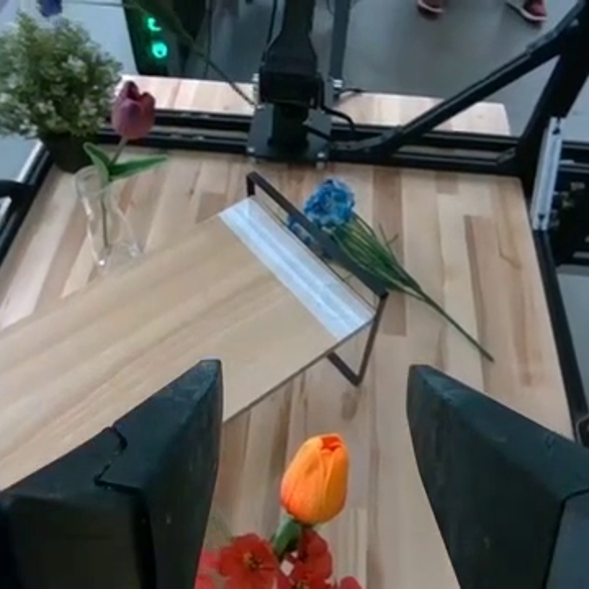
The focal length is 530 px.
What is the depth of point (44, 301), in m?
0.676
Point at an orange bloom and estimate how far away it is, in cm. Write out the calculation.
Location: (313, 493)
Edges: (314, 437), (314, 524)
Size in pixels = 524 - 437 = 87 px
True size ≈ 4.6 cm
Distance = focal length × true size / size in pixels = 530 × 4.6 / 87 = 28.0 cm
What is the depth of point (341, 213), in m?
0.673
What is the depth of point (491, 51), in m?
2.528
